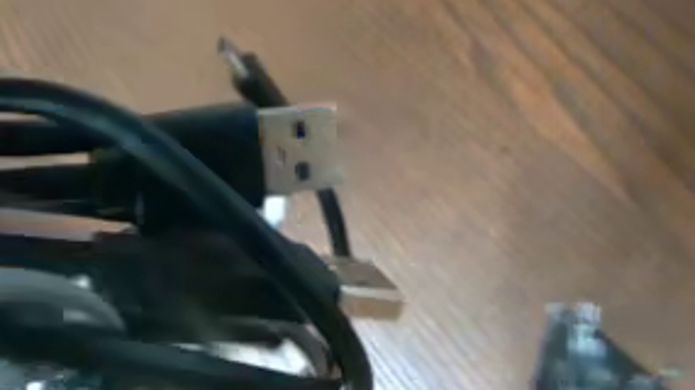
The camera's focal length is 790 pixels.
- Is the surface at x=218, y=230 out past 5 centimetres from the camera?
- yep
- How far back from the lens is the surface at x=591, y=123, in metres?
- 0.337 metres
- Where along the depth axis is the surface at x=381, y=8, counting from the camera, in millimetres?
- 390 millimetres
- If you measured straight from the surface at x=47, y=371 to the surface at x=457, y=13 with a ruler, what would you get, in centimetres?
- 31.0 centimetres
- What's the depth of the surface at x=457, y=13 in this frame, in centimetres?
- 37.4 centimetres
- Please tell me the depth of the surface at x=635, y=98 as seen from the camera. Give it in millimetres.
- 333 millimetres
